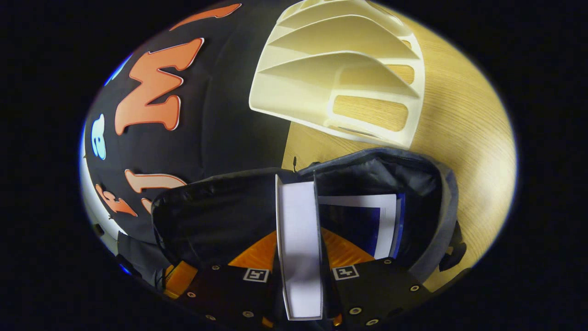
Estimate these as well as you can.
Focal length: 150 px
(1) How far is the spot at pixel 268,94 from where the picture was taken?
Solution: 24.5 cm from the camera.
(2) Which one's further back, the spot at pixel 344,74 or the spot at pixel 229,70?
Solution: That would be the spot at pixel 229,70.
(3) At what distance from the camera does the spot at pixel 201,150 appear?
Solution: Its depth is about 40.5 cm.
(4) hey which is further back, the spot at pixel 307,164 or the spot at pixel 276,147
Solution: The spot at pixel 276,147 is more distant.
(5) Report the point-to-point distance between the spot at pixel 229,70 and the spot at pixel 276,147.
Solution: About 35.9 cm apart.
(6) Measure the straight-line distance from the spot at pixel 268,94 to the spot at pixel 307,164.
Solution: Just about 24.3 cm.
